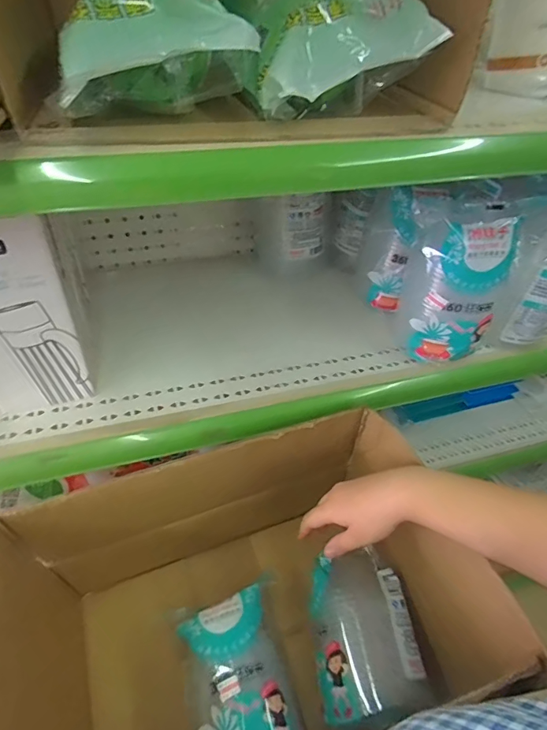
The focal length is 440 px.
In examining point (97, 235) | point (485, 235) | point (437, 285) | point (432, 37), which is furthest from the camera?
point (97, 235)

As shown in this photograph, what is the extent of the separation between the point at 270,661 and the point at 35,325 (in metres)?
0.441

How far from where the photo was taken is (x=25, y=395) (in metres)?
0.474

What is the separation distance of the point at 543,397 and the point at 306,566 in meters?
0.588

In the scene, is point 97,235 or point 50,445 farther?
point 97,235

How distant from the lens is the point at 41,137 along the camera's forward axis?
0.286 metres

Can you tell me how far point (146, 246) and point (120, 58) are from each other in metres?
0.466

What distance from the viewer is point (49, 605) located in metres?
0.509

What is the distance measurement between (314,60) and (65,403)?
1.333 feet

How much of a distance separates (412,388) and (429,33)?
354 millimetres

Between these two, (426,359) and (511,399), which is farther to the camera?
(511,399)

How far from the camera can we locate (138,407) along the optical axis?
496 mm

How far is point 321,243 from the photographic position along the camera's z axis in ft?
2.204

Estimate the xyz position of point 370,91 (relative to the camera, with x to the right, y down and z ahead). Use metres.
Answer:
(0.073, -0.206, 0.335)

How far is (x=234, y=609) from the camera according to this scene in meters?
0.527

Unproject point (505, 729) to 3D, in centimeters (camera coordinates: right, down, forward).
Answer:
(12.5, 19.7, 24.0)

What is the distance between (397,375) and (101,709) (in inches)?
20.99

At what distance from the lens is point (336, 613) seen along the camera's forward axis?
533mm

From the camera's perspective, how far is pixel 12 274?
388mm

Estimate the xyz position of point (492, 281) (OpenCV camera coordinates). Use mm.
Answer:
(235, -90, 479)

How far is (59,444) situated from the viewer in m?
0.457

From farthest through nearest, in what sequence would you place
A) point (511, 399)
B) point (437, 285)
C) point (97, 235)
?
point (511, 399) > point (97, 235) > point (437, 285)
